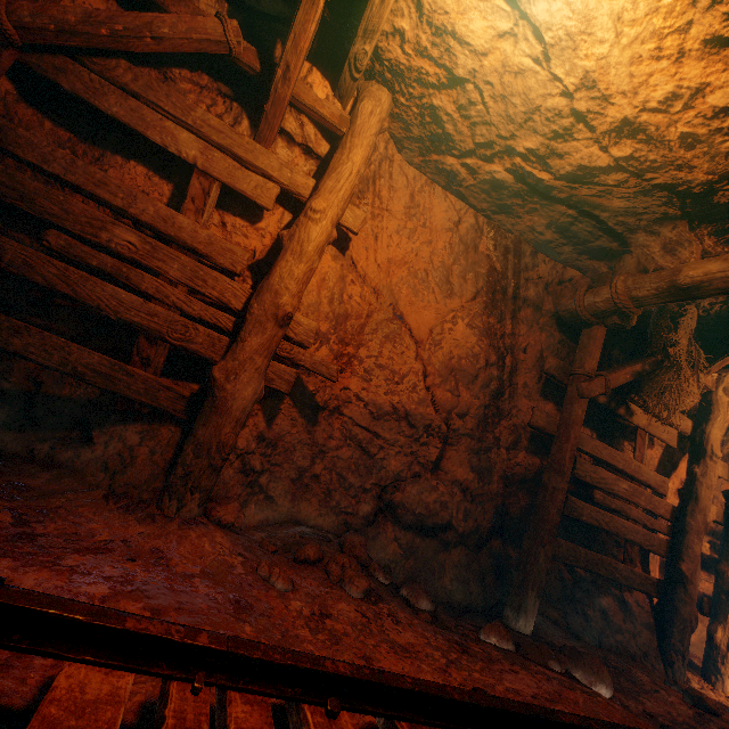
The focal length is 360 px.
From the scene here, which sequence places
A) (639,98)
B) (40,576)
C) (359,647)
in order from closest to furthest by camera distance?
1. (40,576)
2. (359,647)
3. (639,98)

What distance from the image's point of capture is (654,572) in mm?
5559

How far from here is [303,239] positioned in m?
3.22

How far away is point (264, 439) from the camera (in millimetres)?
3562

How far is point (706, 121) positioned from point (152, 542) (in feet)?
16.5

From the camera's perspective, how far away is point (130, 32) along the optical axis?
2785 millimetres

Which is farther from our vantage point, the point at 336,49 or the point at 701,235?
the point at 701,235

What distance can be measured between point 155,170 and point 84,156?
0.58 metres

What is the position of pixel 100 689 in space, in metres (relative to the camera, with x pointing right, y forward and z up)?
(-0.72, 1.00, -0.89)

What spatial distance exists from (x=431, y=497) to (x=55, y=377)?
392 centimetres

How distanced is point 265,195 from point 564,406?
13.6ft

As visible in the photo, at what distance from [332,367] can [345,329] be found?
0.68 metres

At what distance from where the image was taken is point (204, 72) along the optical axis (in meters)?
3.57

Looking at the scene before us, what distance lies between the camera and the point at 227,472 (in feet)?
10.4

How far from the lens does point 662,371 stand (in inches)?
190

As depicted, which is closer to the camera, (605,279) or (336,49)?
(336,49)

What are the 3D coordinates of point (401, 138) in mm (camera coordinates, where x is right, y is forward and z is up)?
(425, 4188, 2598)

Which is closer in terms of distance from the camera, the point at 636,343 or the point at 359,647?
the point at 359,647

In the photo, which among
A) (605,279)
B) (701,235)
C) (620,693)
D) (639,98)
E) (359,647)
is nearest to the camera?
(359,647)

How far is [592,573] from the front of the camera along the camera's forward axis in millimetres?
4543

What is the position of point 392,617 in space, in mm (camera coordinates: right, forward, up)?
(210, 2748, -1911)

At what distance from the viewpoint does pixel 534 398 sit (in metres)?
4.92

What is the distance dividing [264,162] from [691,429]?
6812mm
